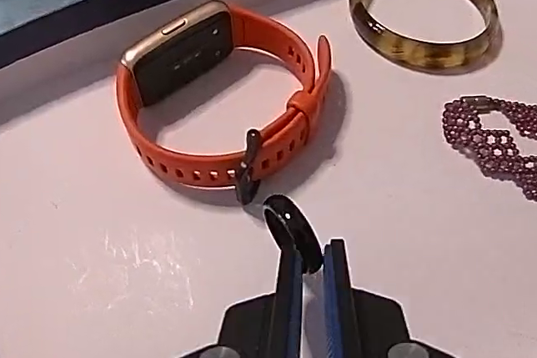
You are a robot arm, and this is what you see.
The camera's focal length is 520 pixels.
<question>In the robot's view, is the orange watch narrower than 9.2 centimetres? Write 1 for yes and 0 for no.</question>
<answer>1</answer>
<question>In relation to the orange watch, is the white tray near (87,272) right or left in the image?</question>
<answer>left</answer>
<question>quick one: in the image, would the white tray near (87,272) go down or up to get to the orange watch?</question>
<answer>up</answer>
